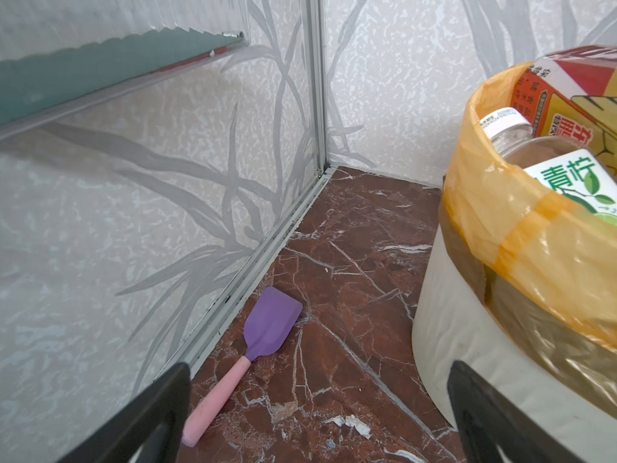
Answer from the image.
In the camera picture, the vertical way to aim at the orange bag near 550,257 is up.
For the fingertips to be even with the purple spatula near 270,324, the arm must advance 8.9 in.
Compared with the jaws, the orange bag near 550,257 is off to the right.
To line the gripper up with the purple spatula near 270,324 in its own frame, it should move 2.7 in left and 7.9 in down.
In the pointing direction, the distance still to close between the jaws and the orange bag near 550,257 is 1.2 in.
